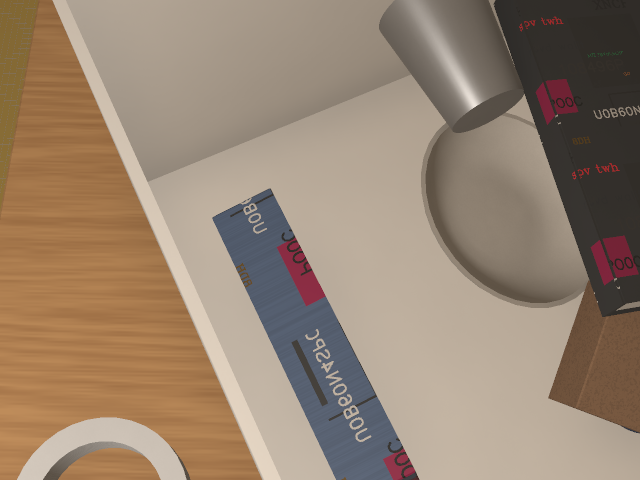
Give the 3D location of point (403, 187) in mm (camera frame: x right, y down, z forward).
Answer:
(59, -37, 588)

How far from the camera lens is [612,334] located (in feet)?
1.485

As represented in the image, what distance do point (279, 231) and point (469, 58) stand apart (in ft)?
0.468

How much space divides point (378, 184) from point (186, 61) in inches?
6.68

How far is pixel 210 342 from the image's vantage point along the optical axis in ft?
1.042

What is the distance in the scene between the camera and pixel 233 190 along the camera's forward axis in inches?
23.07

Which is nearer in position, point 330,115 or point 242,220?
point 242,220

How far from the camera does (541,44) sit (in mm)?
458

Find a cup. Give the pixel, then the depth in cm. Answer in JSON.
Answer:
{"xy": [455, 58], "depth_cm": 45.9}

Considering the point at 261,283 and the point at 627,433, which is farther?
the point at 627,433

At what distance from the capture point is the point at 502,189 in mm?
521

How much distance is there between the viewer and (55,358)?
539 millimetres

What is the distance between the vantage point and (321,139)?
60.3cm

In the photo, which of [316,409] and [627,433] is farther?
[627,433]

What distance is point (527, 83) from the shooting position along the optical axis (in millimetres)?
466

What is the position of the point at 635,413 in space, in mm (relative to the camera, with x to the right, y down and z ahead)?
(173, 95, 454)

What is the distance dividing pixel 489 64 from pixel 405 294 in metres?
0.170

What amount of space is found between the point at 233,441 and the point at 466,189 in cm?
21.4
